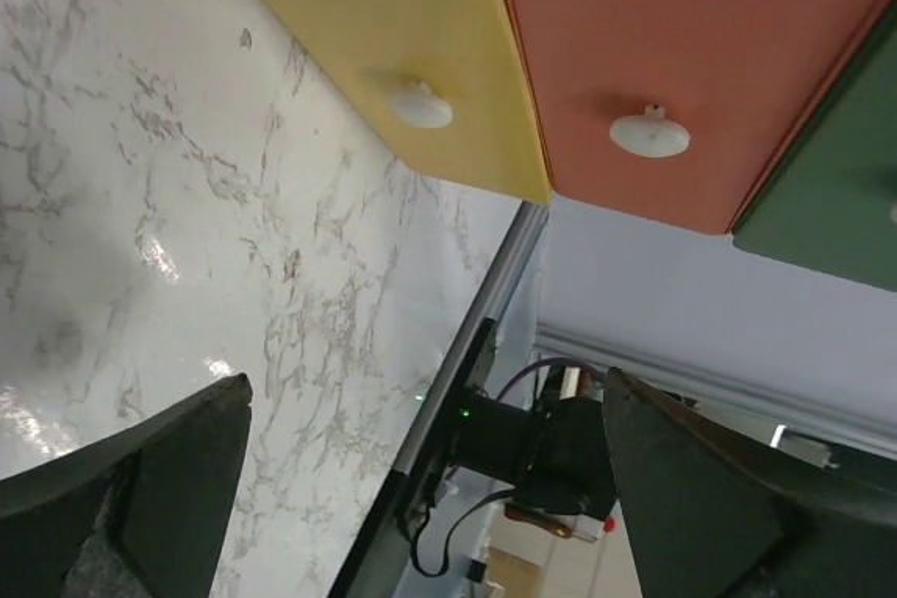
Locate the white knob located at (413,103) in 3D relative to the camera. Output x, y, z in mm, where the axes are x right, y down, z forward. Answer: (-5, -61, 183)
